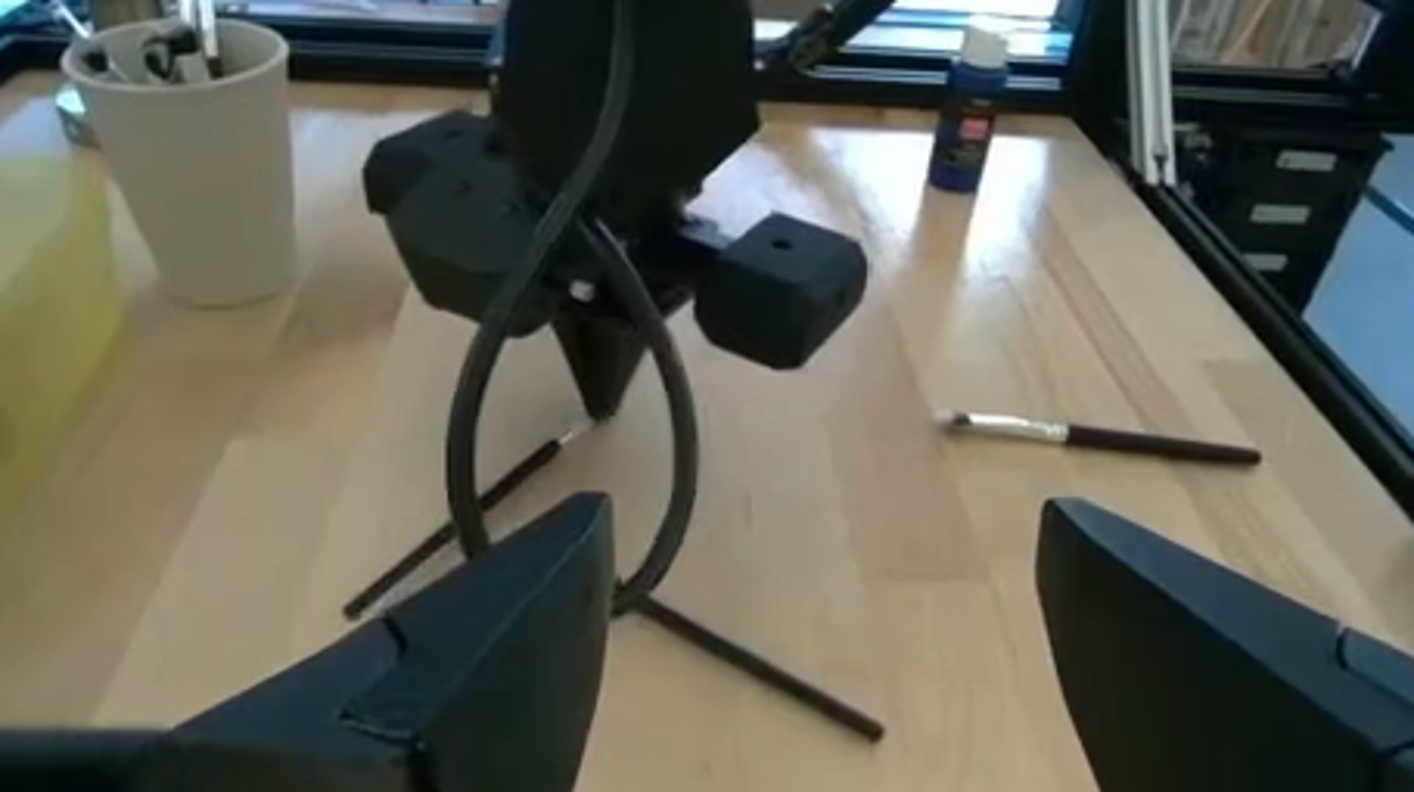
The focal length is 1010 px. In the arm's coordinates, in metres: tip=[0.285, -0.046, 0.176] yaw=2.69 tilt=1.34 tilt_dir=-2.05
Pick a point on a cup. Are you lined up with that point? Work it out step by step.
Cup: pixel (209, 150)
Spot straight below the gripper: below the picture
Gap right in the picture ≈ -0.213 m
Gap up in the picture ≈ 0.302 m
Picture right, in the arm's axes = (cos(yaw), sin(yaw)) = (cos(2.69), sin(2.69)) = (-0.900, 0.436)
Picture up, in the arm's axes = (-sin(yaw), cos(yaw)) = (-0.436, -0.900)
Move = gap right × picture right + gap up × picture up = -0.213 × (-0.900, 0.436) + 0.302 × (-0.436, -0.900) = (0.060, -0.365) m
Target = tip + move = (0.285, -0.046) + (0.060, -0.365) = (0.345, -0.411) m
Length of the move = √(0.060² + (-0.365)²) = 0.370 m
Lined up (within 0.02 m)? 0.370 ≥ 0.02, so no
